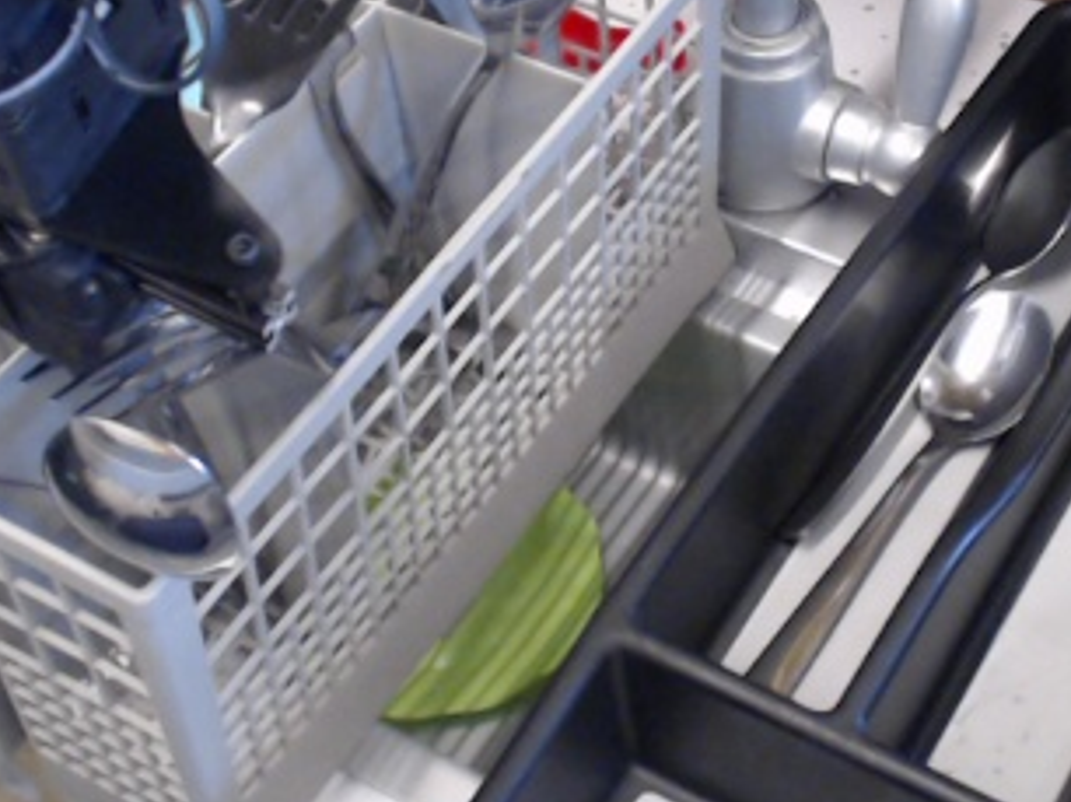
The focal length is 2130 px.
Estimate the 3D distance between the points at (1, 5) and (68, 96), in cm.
3.6
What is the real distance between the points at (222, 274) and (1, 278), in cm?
6.6
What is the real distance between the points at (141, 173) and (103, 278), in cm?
2.4
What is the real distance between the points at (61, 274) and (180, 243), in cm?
2.7
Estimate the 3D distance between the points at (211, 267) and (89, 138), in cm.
3.0
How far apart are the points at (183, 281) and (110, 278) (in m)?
0.014
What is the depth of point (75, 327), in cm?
39.1
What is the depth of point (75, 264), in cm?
37.6
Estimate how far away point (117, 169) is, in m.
0.369
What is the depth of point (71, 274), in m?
0.375
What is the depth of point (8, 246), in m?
0.399
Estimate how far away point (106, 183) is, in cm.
36.8
